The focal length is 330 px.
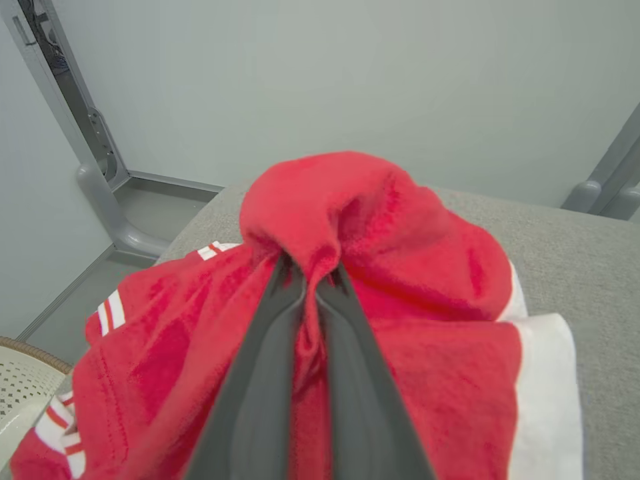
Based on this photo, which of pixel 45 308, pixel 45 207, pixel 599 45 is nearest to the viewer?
pixel 599 45

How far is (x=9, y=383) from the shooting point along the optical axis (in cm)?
42.6

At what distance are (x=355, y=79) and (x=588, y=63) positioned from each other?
303 millimetres

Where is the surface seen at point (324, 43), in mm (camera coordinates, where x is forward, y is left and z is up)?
(476, -7, 295)

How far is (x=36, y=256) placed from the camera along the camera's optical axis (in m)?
0.448

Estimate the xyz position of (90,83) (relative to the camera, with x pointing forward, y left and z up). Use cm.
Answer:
(62.0, 47.6, 32.5)

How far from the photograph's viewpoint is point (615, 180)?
1.667 ft

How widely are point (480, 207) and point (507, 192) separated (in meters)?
0.339

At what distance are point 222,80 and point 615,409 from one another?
0.624 metres

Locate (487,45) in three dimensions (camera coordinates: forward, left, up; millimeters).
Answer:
(430, -222, 259)

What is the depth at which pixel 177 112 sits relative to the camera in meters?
0.625

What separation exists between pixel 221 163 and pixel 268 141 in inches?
5.32

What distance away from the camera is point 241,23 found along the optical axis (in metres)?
0.483

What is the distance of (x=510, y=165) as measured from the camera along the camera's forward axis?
0.535 m

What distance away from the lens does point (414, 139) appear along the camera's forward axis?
547mm

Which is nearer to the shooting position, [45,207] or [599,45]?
[599,45]

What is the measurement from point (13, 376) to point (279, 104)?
1.929 feet

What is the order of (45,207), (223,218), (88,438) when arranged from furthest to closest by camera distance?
(45,207)
(223,218)
(88,438)

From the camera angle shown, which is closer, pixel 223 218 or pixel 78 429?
pixel 78 429

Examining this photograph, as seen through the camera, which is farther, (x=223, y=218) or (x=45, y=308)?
(x=45, y=308)

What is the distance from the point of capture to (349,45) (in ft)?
1.542

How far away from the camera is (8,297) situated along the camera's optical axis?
424 millimetres

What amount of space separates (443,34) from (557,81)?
16.7 centimetres
